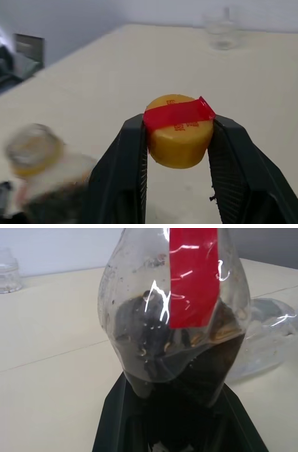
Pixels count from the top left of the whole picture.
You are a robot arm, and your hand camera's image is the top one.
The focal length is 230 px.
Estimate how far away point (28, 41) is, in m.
0.908
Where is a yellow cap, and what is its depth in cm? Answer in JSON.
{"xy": [179, 138], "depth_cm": 7.9}
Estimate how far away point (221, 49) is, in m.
0.521
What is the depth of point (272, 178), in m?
0.062
